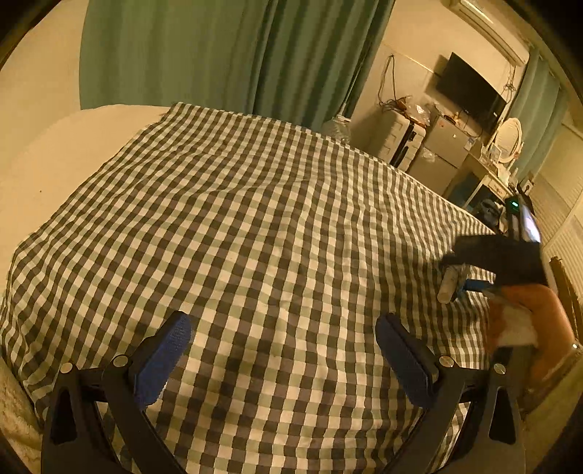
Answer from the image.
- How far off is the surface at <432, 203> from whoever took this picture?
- Approximately 34.5 cm.
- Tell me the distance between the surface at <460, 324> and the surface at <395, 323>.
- ~21.8 cm
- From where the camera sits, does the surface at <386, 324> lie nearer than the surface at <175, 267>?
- Yes
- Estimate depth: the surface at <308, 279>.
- The camera is 20.2 cm from the surface at <308, 279>.
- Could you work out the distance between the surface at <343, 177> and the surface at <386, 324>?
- They're about 26.1 cm apart.
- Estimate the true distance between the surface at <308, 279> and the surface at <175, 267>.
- It's about 11.8 cm.
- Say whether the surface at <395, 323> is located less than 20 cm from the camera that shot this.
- Yes
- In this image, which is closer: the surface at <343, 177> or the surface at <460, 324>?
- Should be the surface at <460, 324>.
